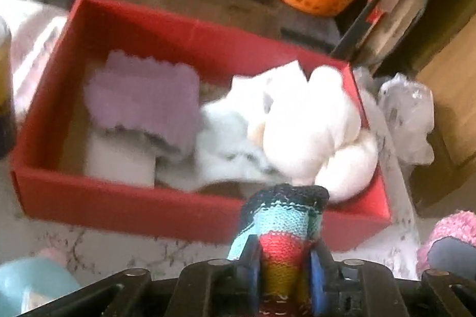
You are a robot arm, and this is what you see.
- For the lilac cloth at 151,97, the stationary target, which direction must the cream plush toy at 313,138 be moved horizontally in the image?
- Left.
- Moving the red box at 100,25 toward the cream plush toy: is that a move to the left or to the right in this view?
- Right.
- Does the cream plush toy have a width above 5 cm? (yes/no)
- Yes.
- Direction in the image for moving the cream plush toy to the red box at 100,25? Answer up or down.
- Up.
